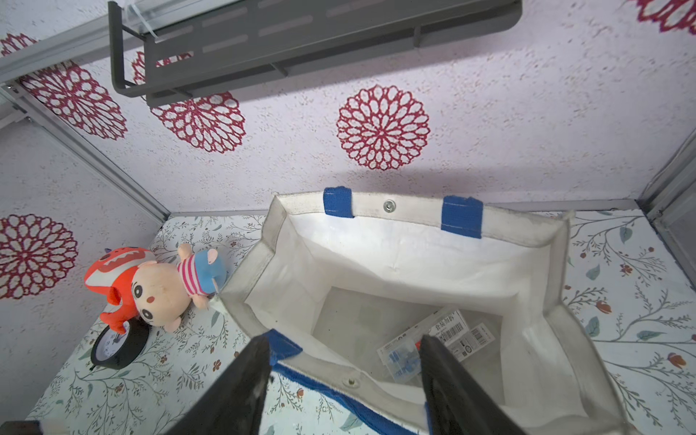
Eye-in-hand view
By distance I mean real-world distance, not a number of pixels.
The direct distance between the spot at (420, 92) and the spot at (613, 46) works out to 0.230m.
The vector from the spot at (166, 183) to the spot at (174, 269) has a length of 0.309m.
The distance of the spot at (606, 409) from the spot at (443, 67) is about 0.372m.
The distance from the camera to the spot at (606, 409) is 0.135m.
